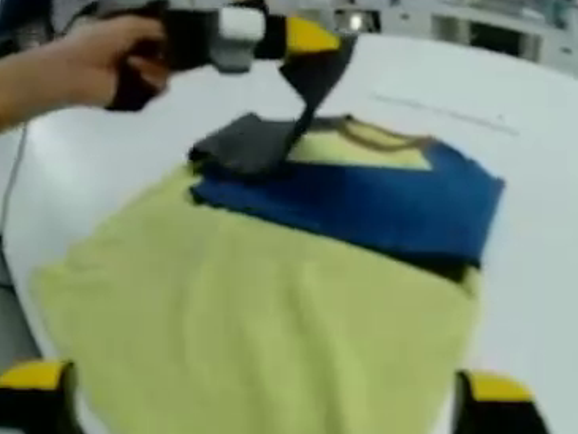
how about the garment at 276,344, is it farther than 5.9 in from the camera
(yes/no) yes
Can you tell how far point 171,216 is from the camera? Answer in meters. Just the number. 0.331
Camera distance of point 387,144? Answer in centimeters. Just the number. 39.0
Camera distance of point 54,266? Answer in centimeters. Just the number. 28.9
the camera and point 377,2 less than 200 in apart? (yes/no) yes
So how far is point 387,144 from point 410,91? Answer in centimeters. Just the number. 23.5
